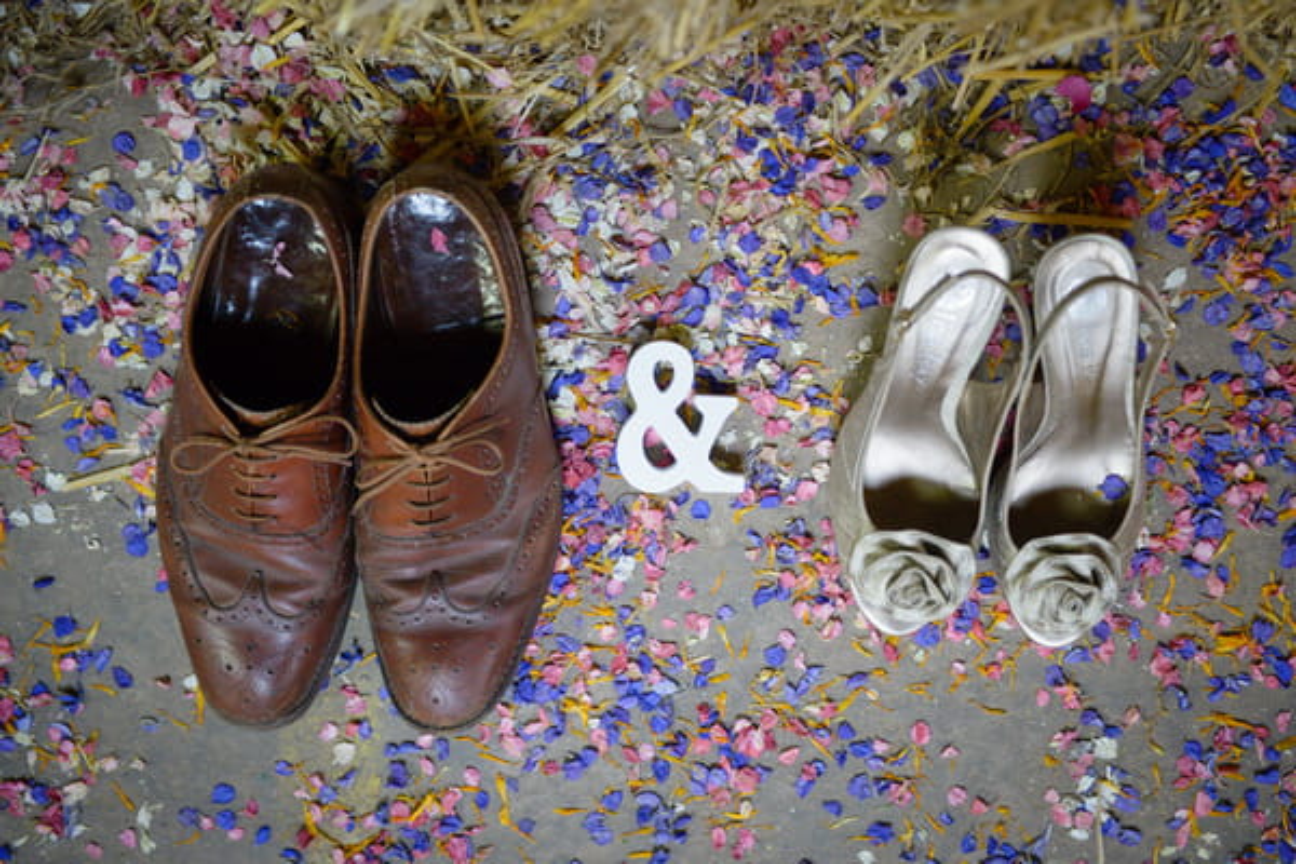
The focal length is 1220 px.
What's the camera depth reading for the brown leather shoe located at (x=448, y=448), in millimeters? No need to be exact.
626 millimeters
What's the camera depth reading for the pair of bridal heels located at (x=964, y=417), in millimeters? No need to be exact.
680 millimeters
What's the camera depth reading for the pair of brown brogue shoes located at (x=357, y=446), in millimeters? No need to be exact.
646 millimeters
